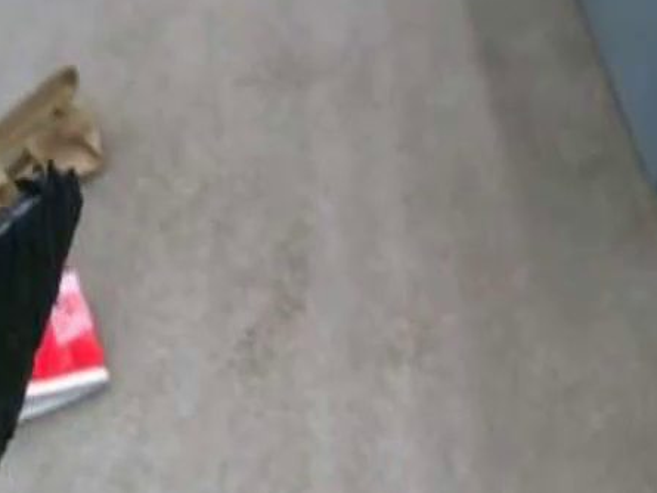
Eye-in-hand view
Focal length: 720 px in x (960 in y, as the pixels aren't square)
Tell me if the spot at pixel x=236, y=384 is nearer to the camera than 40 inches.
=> yes
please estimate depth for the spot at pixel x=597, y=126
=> Around 24.8 inches.
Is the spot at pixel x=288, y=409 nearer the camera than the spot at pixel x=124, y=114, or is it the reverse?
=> The spot at pixel x=288, y=409.
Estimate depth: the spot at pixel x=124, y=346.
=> Approximately 20.3 inches.
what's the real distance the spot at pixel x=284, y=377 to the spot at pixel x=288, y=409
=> ~0.8 inches
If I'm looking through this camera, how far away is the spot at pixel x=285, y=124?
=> The camera is 25.4 inches from the spot at pixel x=285, y=124.
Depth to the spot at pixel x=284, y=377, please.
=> About 19.6 inches.
